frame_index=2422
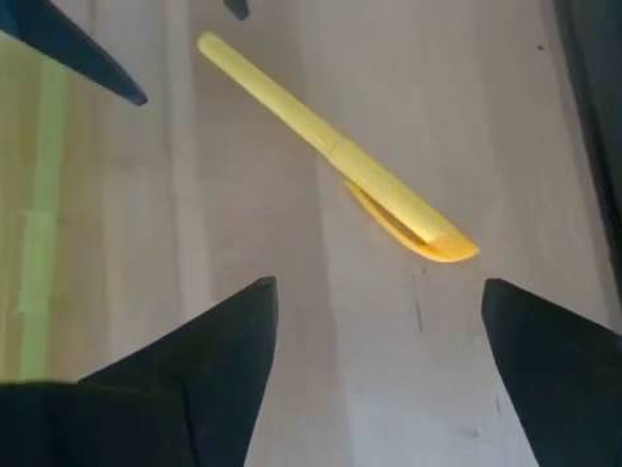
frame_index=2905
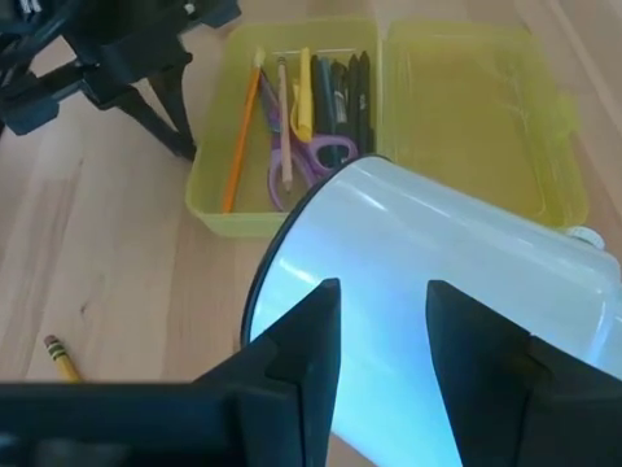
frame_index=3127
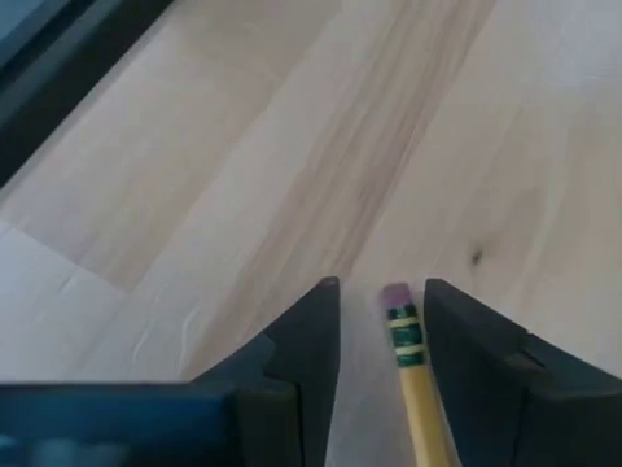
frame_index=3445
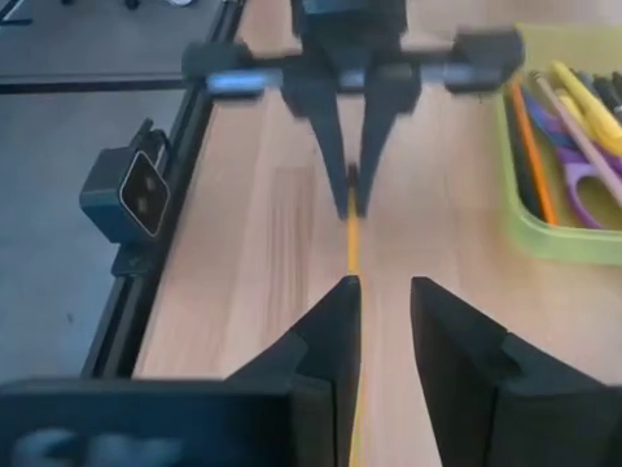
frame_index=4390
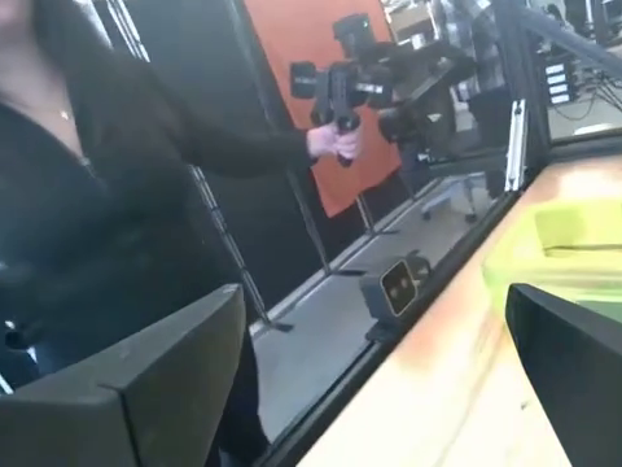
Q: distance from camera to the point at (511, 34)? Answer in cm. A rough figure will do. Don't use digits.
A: fifty-eight centimetres
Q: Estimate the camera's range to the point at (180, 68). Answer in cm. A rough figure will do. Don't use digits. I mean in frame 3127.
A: thirteen centimetres
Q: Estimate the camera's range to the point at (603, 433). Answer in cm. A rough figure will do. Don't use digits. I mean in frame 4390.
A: seven centimetres
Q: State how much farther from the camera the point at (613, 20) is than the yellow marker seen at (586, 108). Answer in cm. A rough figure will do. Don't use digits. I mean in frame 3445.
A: ten centimetres
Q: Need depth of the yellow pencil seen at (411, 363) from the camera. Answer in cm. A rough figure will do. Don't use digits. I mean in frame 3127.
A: ten centimetres
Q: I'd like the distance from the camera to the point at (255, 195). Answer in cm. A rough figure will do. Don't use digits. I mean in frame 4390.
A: two hundred twenty-seven centimetres
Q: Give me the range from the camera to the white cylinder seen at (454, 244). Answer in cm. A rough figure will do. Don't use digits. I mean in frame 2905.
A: thirteen centimetres
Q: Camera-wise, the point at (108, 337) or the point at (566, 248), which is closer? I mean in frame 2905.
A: the point at (566, 248)
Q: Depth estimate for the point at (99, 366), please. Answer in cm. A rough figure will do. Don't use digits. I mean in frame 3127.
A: eleven centimetres
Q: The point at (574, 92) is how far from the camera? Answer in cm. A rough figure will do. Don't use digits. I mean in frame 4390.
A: one hundred seventy-four centimetres
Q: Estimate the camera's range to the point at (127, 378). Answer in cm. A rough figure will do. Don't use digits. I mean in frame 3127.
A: ten centimetres
